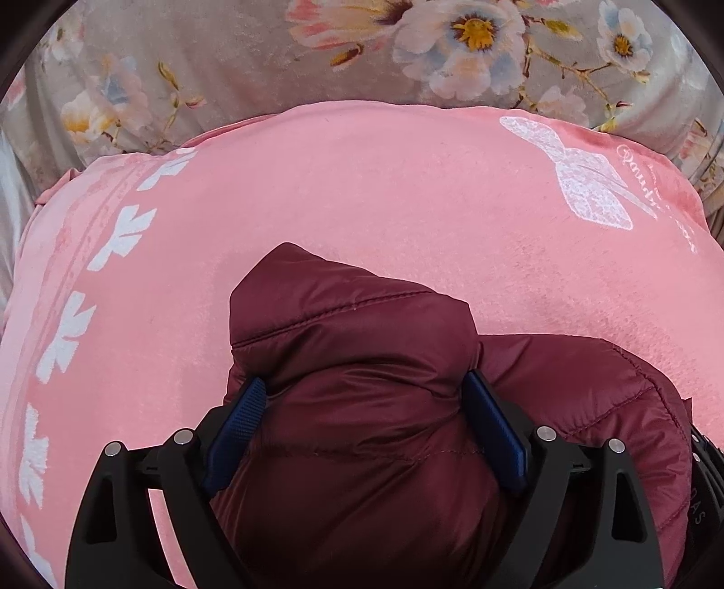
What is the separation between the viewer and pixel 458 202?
217 millimetres

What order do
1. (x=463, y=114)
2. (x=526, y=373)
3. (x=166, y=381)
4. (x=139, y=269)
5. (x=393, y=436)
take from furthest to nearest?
(x=463, y=114), (x=139, y=269), (x=166, y=381), (x=526, y=373), (x=393, y=436)

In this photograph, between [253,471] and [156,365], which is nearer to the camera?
[253,471]

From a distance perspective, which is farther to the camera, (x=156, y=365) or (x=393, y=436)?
(x=156, y=365)

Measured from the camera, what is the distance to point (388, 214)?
0.216m

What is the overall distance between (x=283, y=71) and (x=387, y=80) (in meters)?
0.158

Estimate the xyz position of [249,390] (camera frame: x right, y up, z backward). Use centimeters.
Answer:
(-4.2, -3.2, -9.4)

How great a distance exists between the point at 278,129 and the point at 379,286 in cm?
33.6

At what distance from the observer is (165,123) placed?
13.13 inches

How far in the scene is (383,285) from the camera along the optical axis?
0.101 meters

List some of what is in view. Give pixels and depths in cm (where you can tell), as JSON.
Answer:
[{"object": "pink fleece blanket", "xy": [385, 181], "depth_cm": 23.9}, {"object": "grey floral bedcover", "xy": [226, 54]}, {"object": "maroon quilted puffer jacket", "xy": [357, 325], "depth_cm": 9.4}]

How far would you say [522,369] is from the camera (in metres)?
0.115

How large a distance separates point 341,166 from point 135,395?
270 mm

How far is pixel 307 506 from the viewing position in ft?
0.250

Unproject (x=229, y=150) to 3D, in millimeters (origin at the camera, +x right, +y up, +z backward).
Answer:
(-188, 216, -317)

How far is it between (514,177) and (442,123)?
0.467ft

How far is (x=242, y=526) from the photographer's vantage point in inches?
2.97

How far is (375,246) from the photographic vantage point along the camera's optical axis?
0.199m
